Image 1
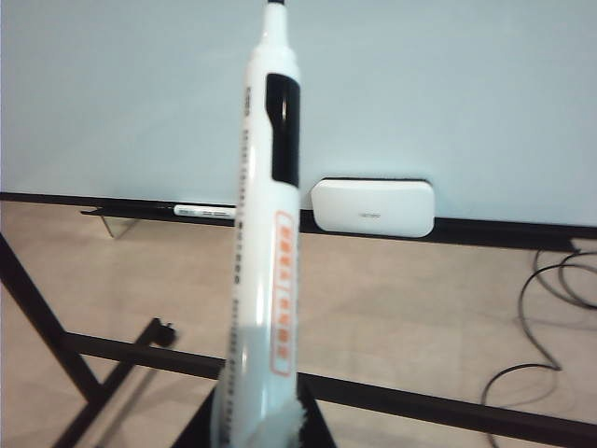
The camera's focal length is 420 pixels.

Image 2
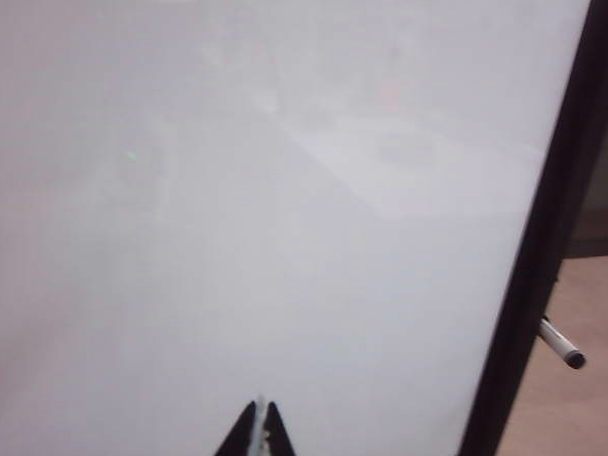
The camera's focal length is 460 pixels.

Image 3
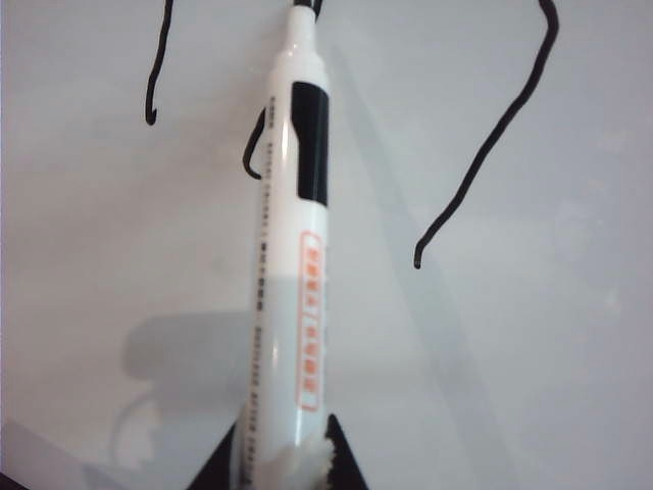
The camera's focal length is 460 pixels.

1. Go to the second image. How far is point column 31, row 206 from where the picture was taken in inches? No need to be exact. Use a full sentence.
The distance between the camera and point column 31, row 206 comes out to 12 inches.
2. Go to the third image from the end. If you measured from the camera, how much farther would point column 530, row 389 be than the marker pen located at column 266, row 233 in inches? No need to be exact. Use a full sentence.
Point column 530, row 389 sits deeper in the scene than the marker pen located at column 266, row 233, by 36 inches.
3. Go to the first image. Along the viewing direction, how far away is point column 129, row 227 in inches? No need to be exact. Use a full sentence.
The depth of point column 129, row 227 is 75 inches.
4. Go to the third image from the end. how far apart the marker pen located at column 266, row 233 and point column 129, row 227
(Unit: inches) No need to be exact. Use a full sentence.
A string stretched from the marker pen located at column 266, row 233 to point column 129, row 227 would measure 78 inches.
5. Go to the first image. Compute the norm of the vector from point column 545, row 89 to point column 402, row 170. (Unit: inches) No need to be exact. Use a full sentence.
The actual distance between point column 545, row 89 and point column 402, row 170 is close to 6 inches.
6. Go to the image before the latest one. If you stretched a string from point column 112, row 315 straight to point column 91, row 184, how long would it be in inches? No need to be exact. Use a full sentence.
The straight-line distance between point column 112, row 315 and point column 91, row 184 is 4 inches.
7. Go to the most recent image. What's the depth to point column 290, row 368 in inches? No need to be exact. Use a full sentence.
Point column 290, row 368 has a depth from the camera of 3 inches.
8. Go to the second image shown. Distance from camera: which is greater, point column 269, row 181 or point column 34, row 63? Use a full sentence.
Between point column 34, row 63 and point column 269, row 181, the one that lies farther from the camera is point column 269, row 181.
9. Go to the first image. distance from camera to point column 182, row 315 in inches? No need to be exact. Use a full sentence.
The z-distance from the camera to point column 182, row 315 is 55 inches.
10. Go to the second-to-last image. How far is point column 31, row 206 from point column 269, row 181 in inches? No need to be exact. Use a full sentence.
Going straight from point column 31, row 206 to point column 269, row 181 covers 6 inches.
